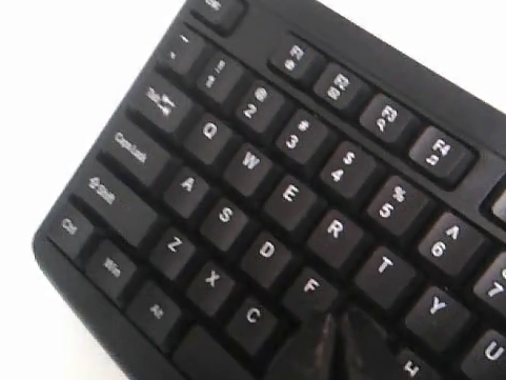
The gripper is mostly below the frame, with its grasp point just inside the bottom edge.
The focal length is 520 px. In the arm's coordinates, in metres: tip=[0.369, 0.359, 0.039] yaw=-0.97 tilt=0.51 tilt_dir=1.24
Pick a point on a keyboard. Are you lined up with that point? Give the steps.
Keyboard: at (283, 171)
Going straight down, the gripper lands at: (369, 352)
Error right in the image ≈ -0.031 m
Error up in the image ≈ 0.055 m
Image right, in the arm's axes = (cos(yaw), sin(yaw)) = (cos(-0.97), sin(-0.97)) = (0.565, -0.825)
Image up, in the arm's axes = (-sin(yaw), cos(yaw)) = (0.825, 0.565)
Move = error right * image right + error up * image up = -0.031 * (0.565, -0.825) + 0.055 * (0.825, 0.565) = (0.028, 0.057) m
Target = tip + move = (0.369, 0.359) + (0.028, 0.057) = (0.397, 0.416) m
Length of the move = sqrt(0.028^2 + 0.057^2) = 0.064 m
Lined up (within 0.02 m)? 0.064 >= 0.02, so no
